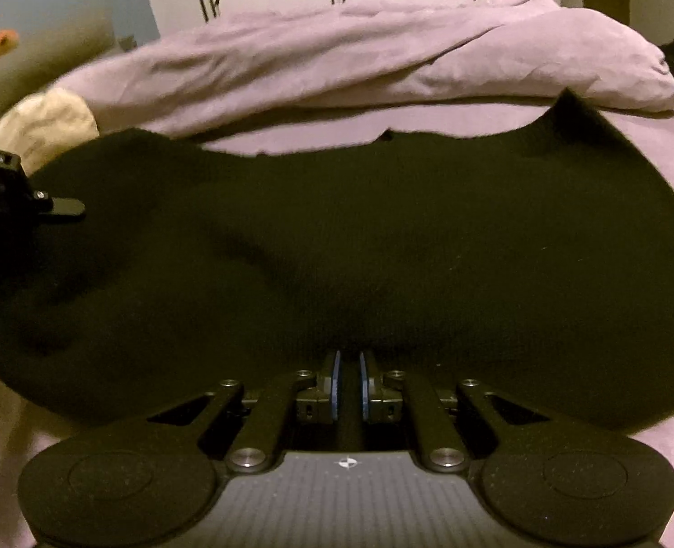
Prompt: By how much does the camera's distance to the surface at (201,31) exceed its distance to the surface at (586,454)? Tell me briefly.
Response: Depth difference is 375 mm.

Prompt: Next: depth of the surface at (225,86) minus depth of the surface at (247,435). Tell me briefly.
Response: The surface at (225,86) is farther by 367 mm.

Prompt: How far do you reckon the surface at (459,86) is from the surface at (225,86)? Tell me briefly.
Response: It comes to 337 mm.

